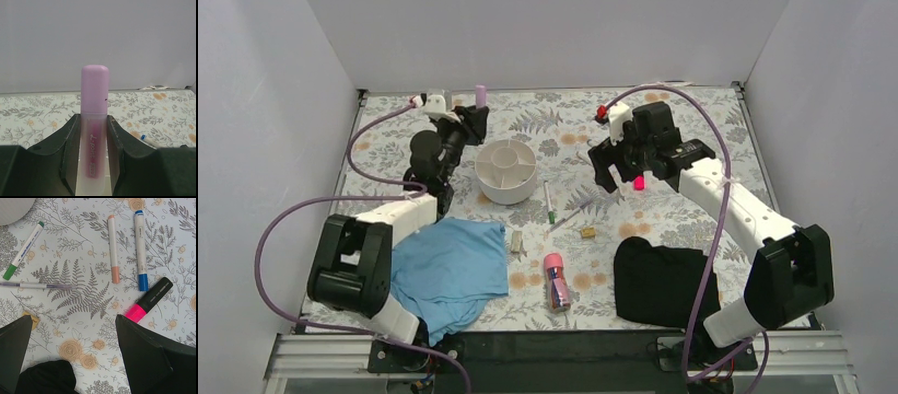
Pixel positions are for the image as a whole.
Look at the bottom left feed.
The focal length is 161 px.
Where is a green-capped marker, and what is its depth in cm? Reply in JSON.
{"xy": [23, 250], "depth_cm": 28.5}
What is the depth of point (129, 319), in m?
0.13
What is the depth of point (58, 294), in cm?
30.0
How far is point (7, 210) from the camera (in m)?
0.23
